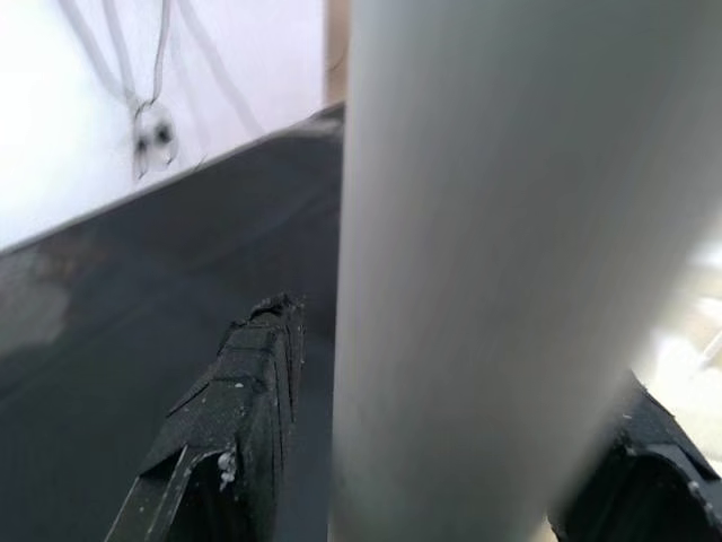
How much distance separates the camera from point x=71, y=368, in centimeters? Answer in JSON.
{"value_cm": 26.2}

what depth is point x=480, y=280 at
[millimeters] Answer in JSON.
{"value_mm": 56}

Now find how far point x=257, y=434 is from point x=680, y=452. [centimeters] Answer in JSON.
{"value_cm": 5.8}

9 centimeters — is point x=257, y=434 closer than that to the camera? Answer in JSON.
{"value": true}

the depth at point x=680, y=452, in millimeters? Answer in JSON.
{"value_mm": 61}

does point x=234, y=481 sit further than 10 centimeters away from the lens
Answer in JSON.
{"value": false}

